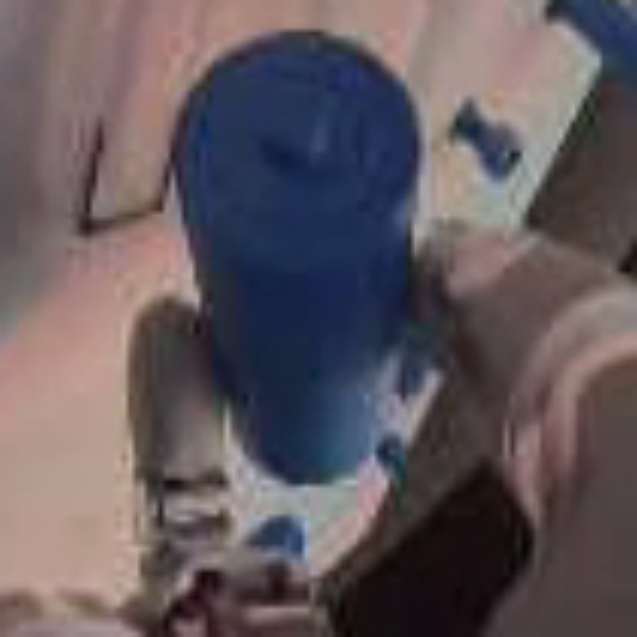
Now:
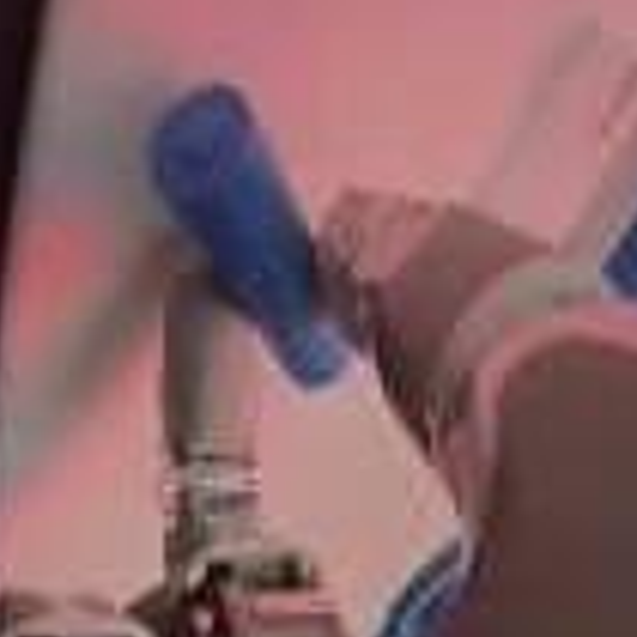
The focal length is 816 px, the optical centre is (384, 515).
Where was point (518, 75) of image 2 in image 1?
out of view
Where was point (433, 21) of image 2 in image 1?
out of view
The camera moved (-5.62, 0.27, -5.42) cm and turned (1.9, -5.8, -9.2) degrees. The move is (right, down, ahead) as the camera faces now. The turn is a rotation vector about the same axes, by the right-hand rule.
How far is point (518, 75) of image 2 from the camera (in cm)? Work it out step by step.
Match in image 1: out of view, so can't triangulate
Estimated depth ≈ 14.7 cm
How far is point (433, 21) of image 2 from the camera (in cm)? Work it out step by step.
Match in image 1: out of view, so can't triangulate
Estimated depth ≈ 12.2 cm
